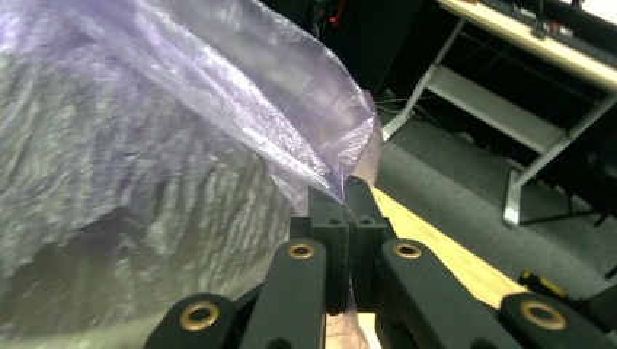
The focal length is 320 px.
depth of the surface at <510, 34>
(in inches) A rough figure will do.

46 in

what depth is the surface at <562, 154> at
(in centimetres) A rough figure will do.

173 cm

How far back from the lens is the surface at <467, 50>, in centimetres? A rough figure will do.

170 cm

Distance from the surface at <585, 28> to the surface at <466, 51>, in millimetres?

486 mm

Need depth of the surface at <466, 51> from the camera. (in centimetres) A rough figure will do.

171 cm

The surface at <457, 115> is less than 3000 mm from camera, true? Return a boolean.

true

